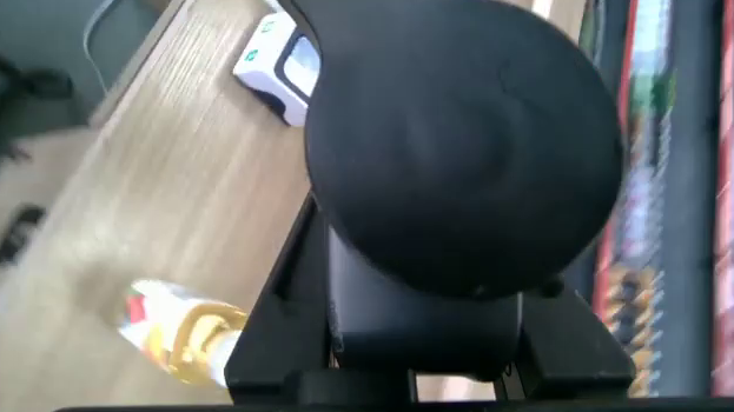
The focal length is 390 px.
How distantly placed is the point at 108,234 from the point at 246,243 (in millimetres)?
155

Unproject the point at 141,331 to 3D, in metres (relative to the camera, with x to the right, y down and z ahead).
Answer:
(-0.181, 0.101, 0.308)

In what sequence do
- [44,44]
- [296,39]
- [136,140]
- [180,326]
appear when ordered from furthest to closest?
[44,44] > [296,39] > [136,140] > [180,326]

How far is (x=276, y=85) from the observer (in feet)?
1.424

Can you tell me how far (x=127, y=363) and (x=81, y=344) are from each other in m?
0.048

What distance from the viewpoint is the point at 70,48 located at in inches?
35.20

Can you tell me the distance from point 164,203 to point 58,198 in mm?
90

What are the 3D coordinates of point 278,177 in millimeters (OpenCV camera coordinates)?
(-119, -39, 519)

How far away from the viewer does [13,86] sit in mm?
816

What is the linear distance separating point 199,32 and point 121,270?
265 mm

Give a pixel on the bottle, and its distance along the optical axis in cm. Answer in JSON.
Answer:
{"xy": [183, 334], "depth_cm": 28.6}

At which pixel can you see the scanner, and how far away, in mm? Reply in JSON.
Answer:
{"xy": [278, 64], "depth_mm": 434}

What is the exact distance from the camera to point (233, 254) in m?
0.470

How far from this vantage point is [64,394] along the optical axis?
34.4 cm

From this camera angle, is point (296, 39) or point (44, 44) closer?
point (296, 39)

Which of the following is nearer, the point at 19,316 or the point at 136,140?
the point at 19,316

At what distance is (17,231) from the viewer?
371 mm

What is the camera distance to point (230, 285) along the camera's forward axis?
0.470 metres

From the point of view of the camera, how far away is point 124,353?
1.242ft
